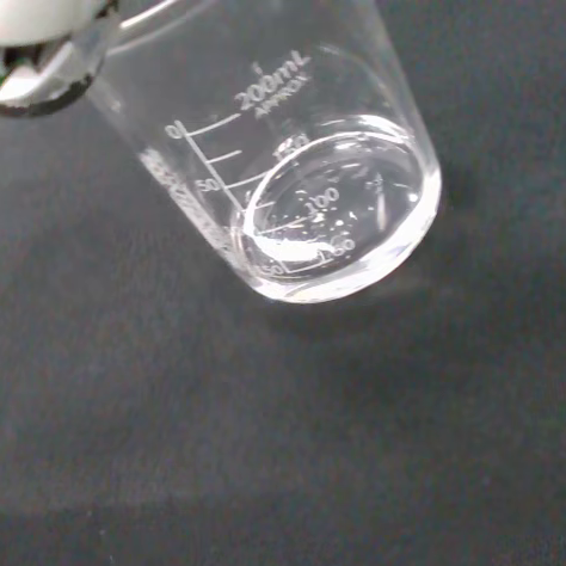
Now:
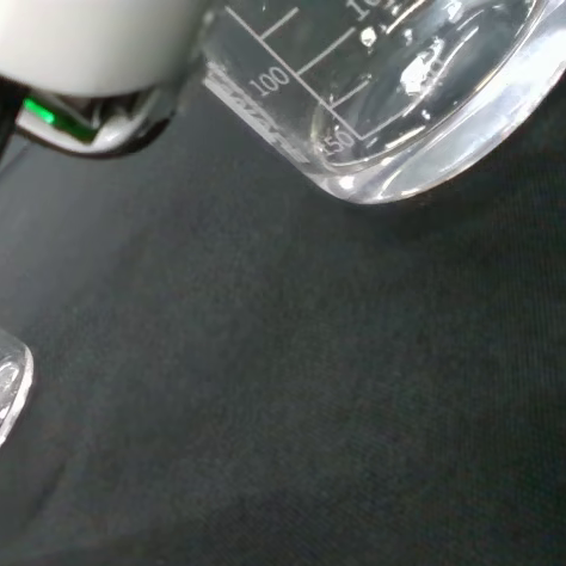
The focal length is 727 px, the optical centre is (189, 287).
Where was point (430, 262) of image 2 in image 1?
[315, 351]
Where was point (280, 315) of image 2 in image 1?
[198, 357]
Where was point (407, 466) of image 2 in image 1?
[294, 494]
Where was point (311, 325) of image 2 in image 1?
[224, 373]
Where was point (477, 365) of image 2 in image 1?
[342, 437]
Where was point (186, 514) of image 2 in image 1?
[123, 499]
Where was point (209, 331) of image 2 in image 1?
[134, 352]
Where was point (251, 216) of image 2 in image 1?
[169, 257]
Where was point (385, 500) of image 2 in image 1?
[278, 514]
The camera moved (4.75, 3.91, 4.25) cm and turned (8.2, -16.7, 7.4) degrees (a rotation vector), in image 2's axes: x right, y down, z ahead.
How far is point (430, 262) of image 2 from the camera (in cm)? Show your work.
In image 1: (315, 351)
Lens distortion: small
Without the rotation = (315, 351) rotated by (-8.2, 16.7, -7.4) degrees = (574, 437)
Disparity in y = 437 - 262 = 175 px
Pixels from centre = 437 - 287 = 150 px
Depth = (focal length * move down - pixels from centre * move ahead) / disparity = (727 * 3.91 - 150 * 4.25) / 175 = (2842.57 - 637.5) / 175 = 2205.07 / 175 = 12.6 cm
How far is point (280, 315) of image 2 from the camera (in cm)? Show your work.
In image 1: (198, 357)
Lens distortion: small
Without the rotation = (198, 357) rotated by (-8.2, 16.7, -7.4) degrees = (437, 455)
Disparity in x = 437 - 280 = 157 px
Pixels from centre = 437 - 189 = 248 px
Depth = (focal length * move right - pixels from centre * move ahead) / disparity = (727 * 4.75 - 248 * 4.25) / 157 = (3453.25 - 1054) / 157 = 2399.25 / 157 = 15.3 cm
